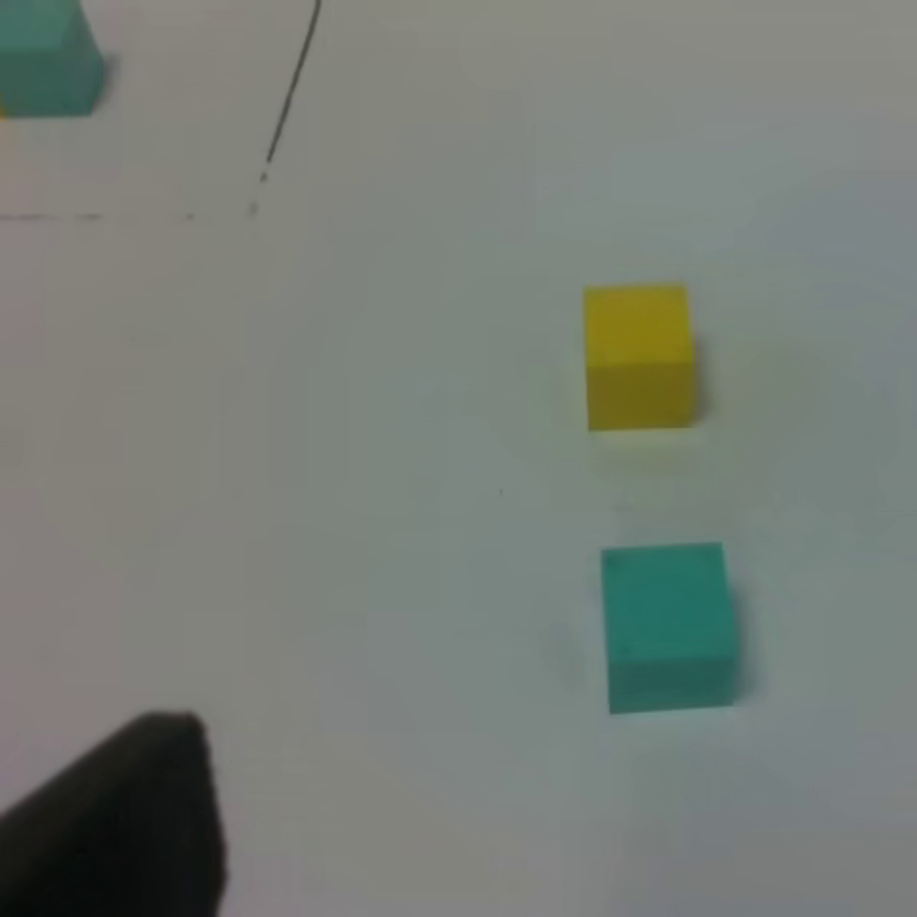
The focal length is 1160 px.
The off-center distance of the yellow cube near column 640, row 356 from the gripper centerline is 1.6 centimetres to the right.
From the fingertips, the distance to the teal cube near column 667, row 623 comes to 23.2 centimetres.
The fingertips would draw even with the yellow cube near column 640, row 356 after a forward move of 29.7 centimetres.
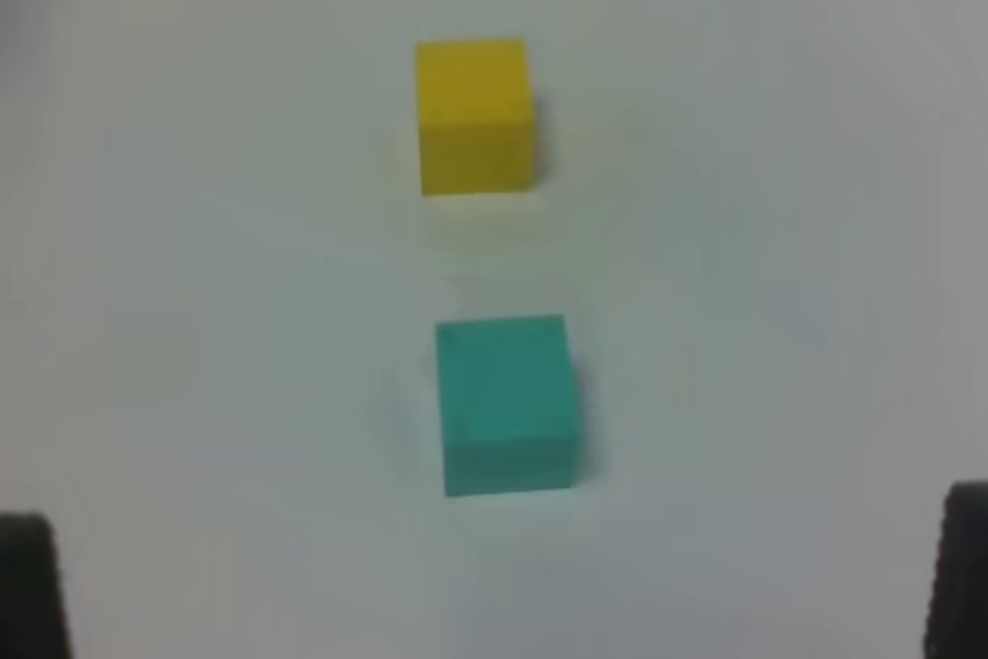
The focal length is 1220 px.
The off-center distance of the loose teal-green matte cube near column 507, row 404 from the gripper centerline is 2.1 centimetres to the right.
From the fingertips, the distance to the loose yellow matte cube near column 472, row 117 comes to 29.7 centimetres.
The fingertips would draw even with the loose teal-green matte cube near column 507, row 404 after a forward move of 20.3 centimetres.
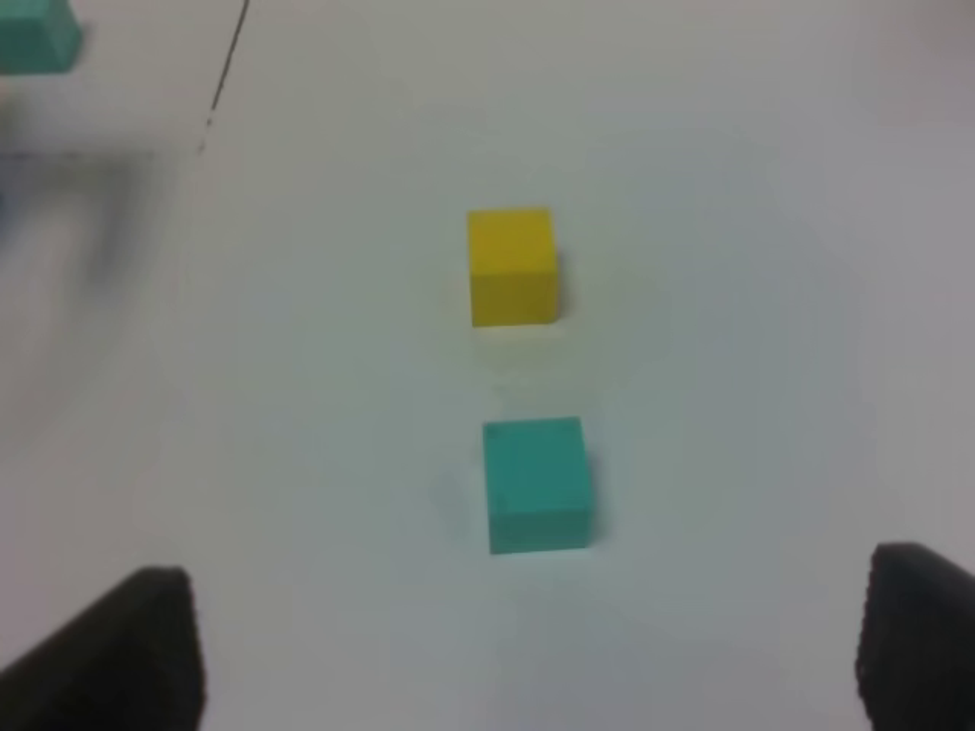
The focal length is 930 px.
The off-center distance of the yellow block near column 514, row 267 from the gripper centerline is 1.7 centimetres to the right.
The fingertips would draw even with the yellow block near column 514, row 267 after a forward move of 29.4 centimetres.
